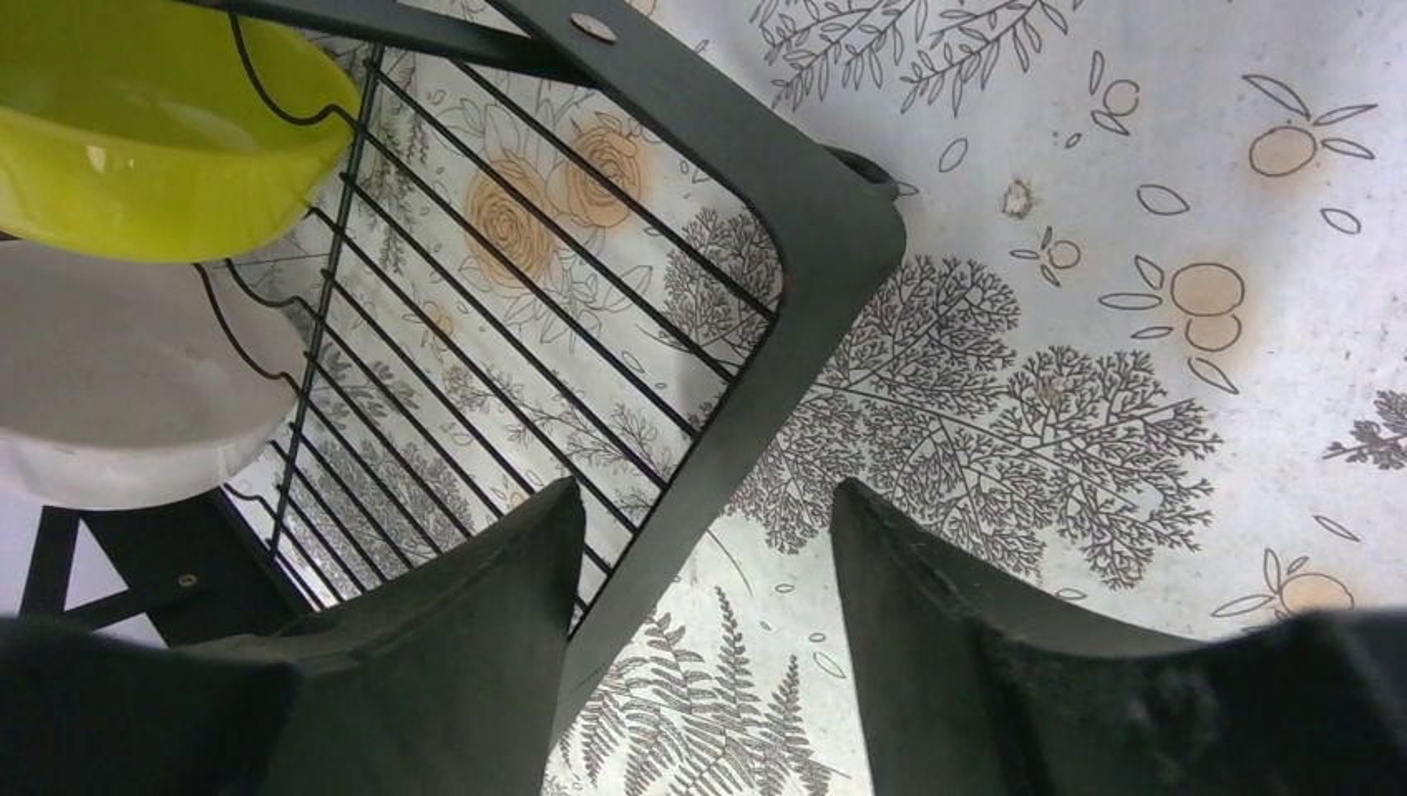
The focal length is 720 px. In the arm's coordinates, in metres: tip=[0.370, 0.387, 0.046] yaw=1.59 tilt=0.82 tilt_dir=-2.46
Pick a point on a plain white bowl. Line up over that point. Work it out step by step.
Plain white bowl: at (138, 410)
Where the gripper would land: (793, 444)
Gap right in the picture ~ -0.200 m
Gap up in the picture ~ -0.003 m
Picture right, in the arm's axes = (cos(yaw), sin(yaw)) = (cos(1.59), sin(1.59)) = (-0.019, 1.000)
Picture up, in the arm's axes = (-sin(yaw), cos(yaw)) = (-1.000, -0.019)
Move = gap right * picture right + gap up * picture up = -0.200 * (-0.019, 1.000) + (-0.003) * (-1.000, -0.019) = (0.007, -0.200) m
Target = tip + move = (0.370, 0.387) + (0.007, -0.200) = (0.377, 0.187) m
Length of the move = sqrt(0.007**2 + (-0.200)**2) = 0.200 m
Lined up to begin with (within 0.02 m)? 0.200 >= 0.02, so no
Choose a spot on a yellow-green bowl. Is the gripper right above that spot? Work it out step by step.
Yellow-green bowl: at (158, 173)
Where the gripper would land: (793, 444)
Gap right in the picture ~ -0.139 m
Gap up in the picture ~ 0.068 m
Picture right, in the arm's axes = (cos(yaw), sin(yaw)) = (cos(1.59), sin(1.59)) = (-0.019, 1.000)
Picture up, in the arm's axes = (-sin(yaw), cos(yaw)) = (-1.000, -0.019)
Move = gap right * picture right + gap up * picture up = -0.139 * (-0.019, 1.000) + 0.068 * (-1.000, -0.019) = (-0.065, -0.140) m
Target = tip + move = (0.370, 0.387) + (-0.065, -0.140) = (0.305, 0.247) m
Length of the move = sqrt((-0.065)**2 + (-0.140)**2) = 0.154 m
Lined up (within 0.02 m)? 0.154 >= 0.02, so no
